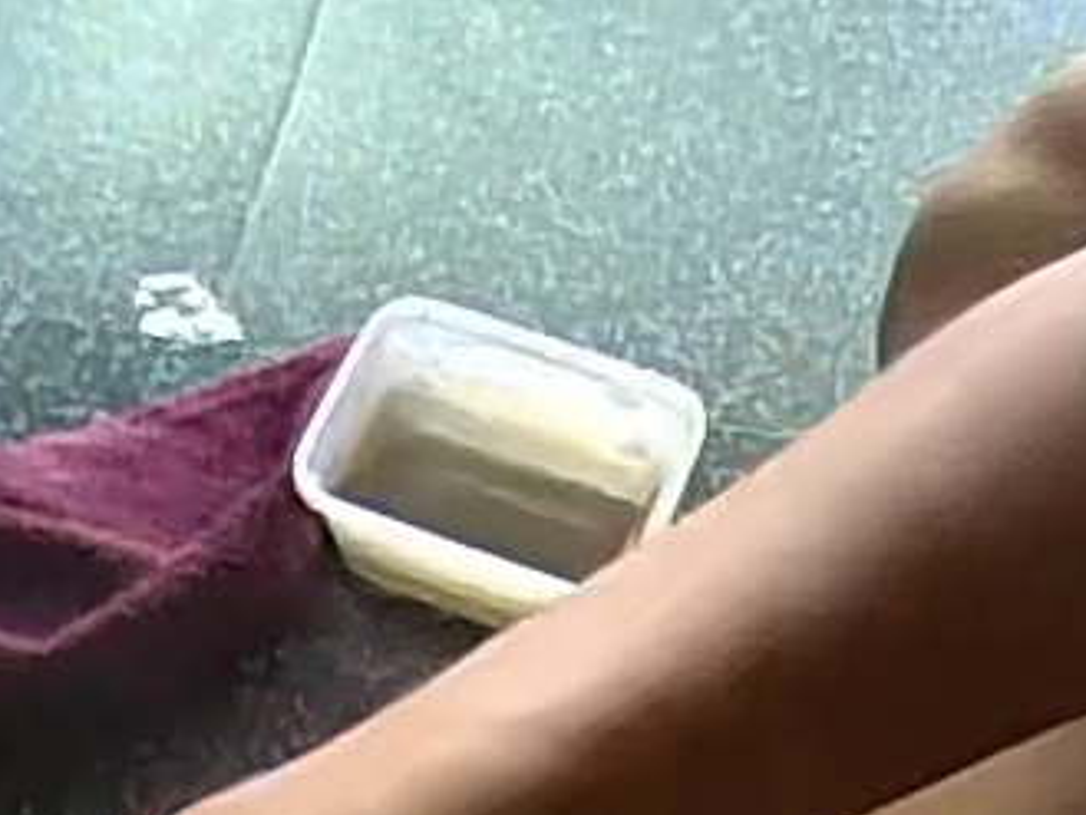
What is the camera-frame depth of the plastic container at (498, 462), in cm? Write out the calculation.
Opposite edges: (315, 406), (668, 524)
Real size across the line of sight ≈ 11.3 cm
Size in pixels = √((668 − 315)² + (524 − 406)²) = 372 px
Focal length ≈ 1950 px
Depth = focal length × real size ÷ size in pixels = 1950 × 11.3 ÷ 372 = 59.2 cm
